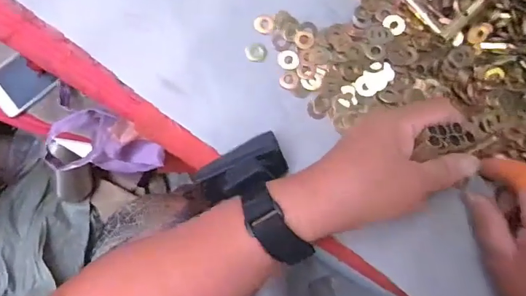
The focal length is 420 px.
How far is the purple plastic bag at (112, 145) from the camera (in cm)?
47.5
